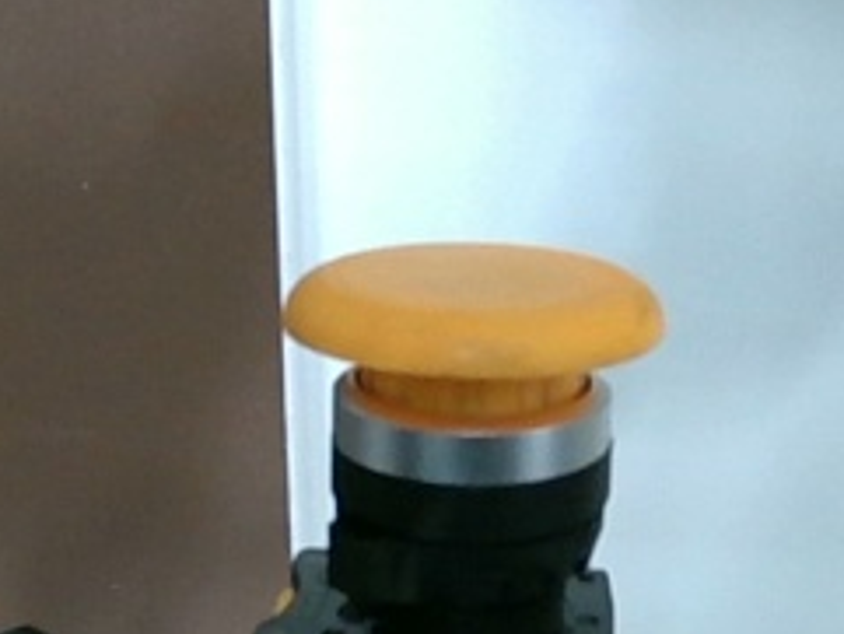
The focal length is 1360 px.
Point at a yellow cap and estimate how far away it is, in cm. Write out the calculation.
Pixel: (478, 331)
Opposite edges: (292, 334), (660, 334)
Apparent size = 660 - 292 = 368 px
Actual size ≈ 3.8 cm
Depth = focal length * actual size / apparent size = 1360 * 3.8 / 368 = 14.0 cm
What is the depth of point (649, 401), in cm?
23.6
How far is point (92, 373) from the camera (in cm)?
46.2
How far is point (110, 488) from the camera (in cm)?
47.3
